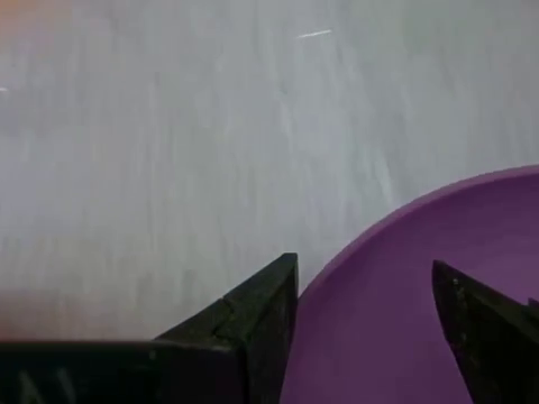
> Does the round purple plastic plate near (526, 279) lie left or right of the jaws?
right
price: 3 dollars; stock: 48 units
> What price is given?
The price given is 3 dollars.
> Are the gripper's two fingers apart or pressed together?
The two fingers are apart.
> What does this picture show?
It shows a dark gripper over part of a round purple dish-like object on a pale surface.
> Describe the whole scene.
A round purple object with a raised rim, like a plate or shallow dish, sits on a pale greyish surface and is partly cut off at the right. Dark gripper fingers reach in from the bottom of the picture. The surface has faint streaks and a few small bright marks.
